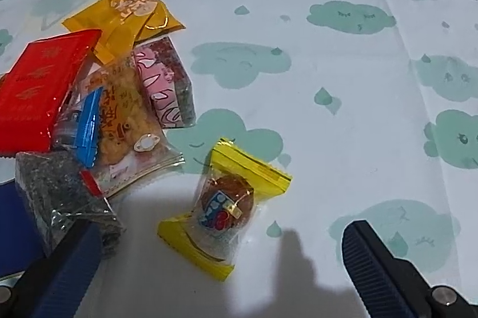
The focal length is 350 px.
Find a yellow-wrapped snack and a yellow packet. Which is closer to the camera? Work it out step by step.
Yellow-wrapped snack: pixel (241, 182), depth ≈ 16.2 cm
Yellow packet: pixel (129, 17), depth ≈ 24.6 cm
Depths: 16.2 < 24.6
Answer: yellow-wrapped snack
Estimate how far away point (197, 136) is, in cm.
20.7
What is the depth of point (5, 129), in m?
0.178
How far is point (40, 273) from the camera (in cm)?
7.7
